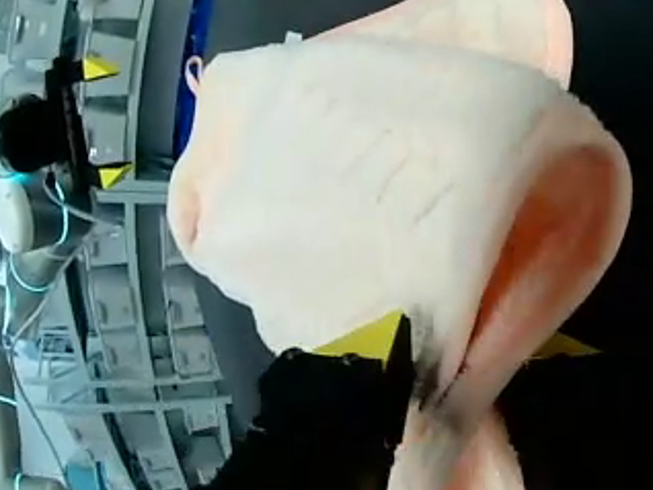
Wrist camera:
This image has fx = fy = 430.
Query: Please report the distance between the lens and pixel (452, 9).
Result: 12.5 cm
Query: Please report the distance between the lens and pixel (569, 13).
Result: 9.4 cm
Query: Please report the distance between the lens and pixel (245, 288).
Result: 26.7 cm
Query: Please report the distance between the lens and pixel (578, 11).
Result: 9.1 cm
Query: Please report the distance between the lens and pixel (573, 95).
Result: 9.7 cm
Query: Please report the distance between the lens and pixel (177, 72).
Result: 193.6 cm
